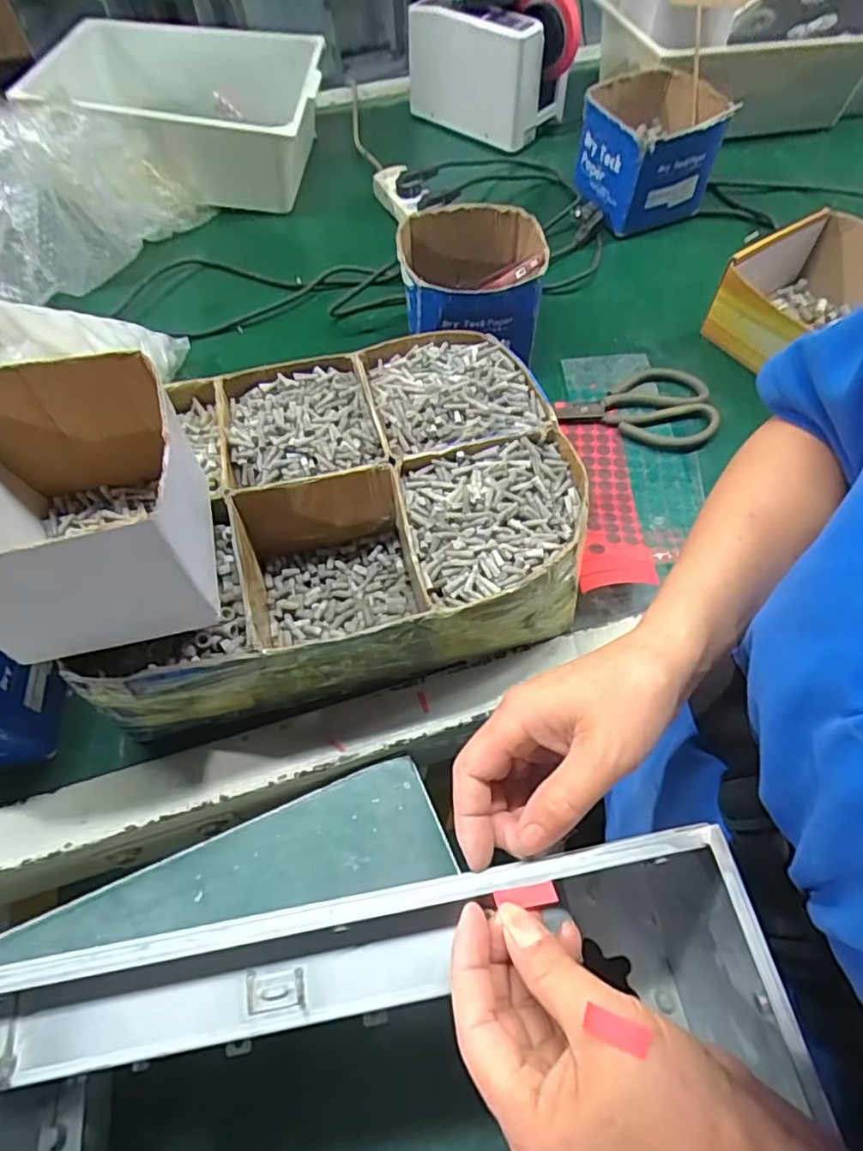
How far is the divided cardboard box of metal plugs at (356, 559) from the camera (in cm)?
51.6
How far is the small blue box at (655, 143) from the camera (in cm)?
78.9
